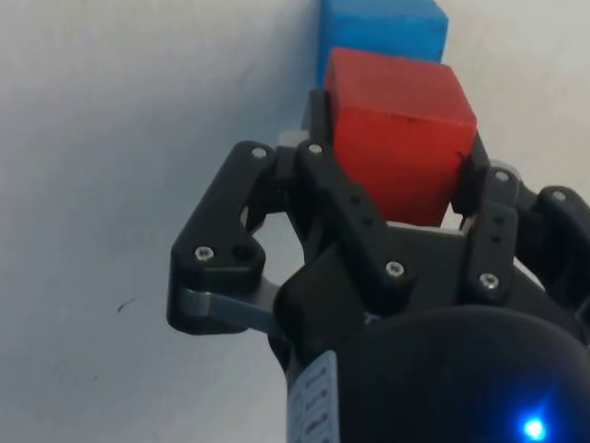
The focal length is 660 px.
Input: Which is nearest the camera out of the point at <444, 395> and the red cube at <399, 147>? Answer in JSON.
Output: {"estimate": "point at <444, 395>"}
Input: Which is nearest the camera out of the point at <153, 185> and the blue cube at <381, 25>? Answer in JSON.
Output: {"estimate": "blue cube at <381, 25>"}
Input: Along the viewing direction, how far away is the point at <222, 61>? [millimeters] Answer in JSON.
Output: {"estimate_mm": 338}
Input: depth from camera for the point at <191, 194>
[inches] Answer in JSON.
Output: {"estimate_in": 15.0}
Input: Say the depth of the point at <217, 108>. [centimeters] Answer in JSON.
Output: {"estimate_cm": 35.2}
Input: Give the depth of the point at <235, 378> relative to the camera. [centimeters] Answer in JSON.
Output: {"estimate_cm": 46.8}
